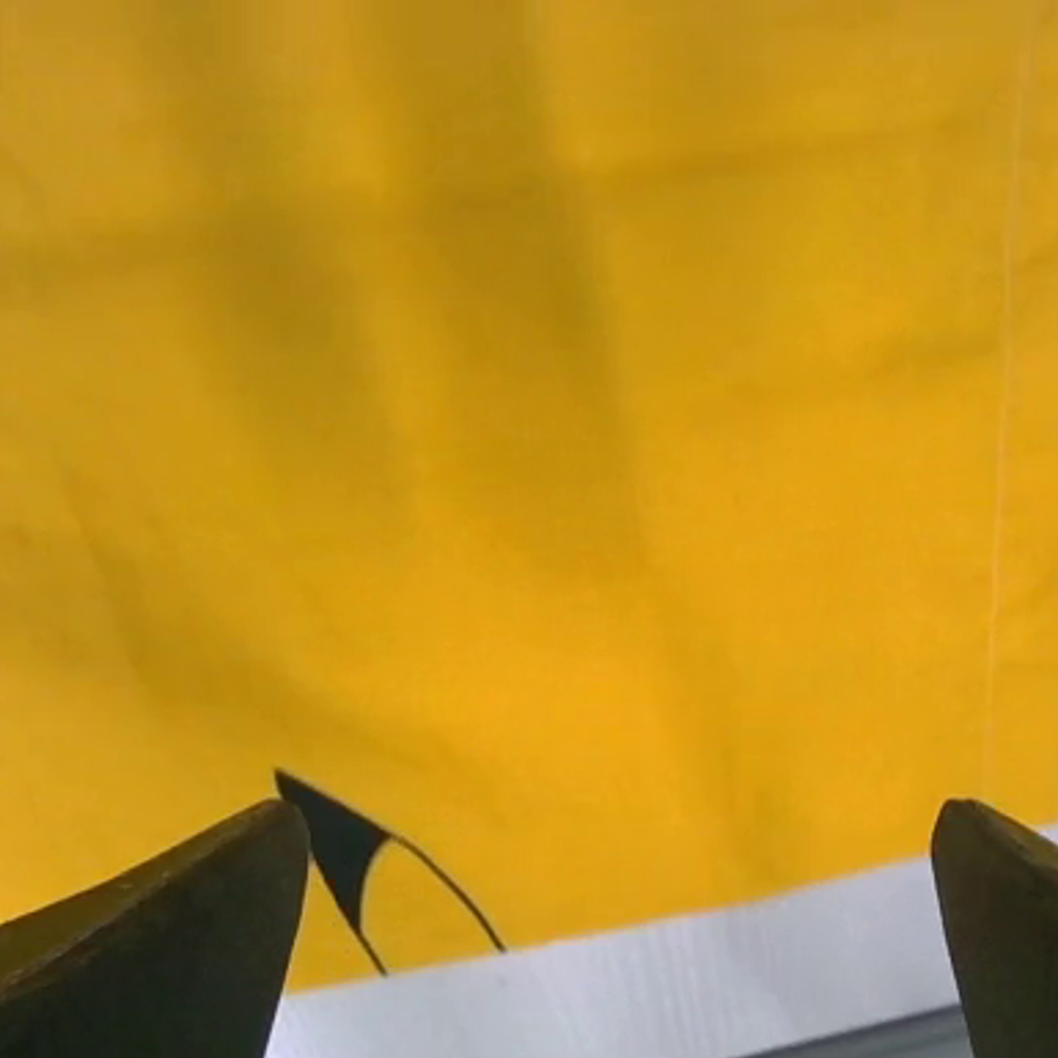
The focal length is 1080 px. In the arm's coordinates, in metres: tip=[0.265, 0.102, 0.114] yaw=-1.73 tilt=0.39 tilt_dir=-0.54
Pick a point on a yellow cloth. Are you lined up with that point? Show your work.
Yellow cloth: at (592, 432)
Where the gripper would land: (552, 541)
Error right in the picture ≈ 0.008 m
Error up in the picture ≈ 0.024 m
Picture right, in the arm's axes = (cos(yaw), sin(yaw)) = (cos(-1.73), sin(-1.73)) = (-0.159, -0.987)
Picture up, in the arm's axes = (-sin(yaw), cos(yaw)) = (0.987, -0.159)
Move = error right × picture right + error up × picture up = 0.008 × (-0.159, -0.987) + 0.024 × (0.987, -0.159) = (0.022, -0.012) m
New position = tip + move = (0.265, 0.102) + (0.022, -0.012) = (0.287, 0.090) m
Length of the move = √(0.022² + (-0.012)²) = 0.025 m
Lined up (within 0.02 m)? 0.025 ≥ 0.02, so no
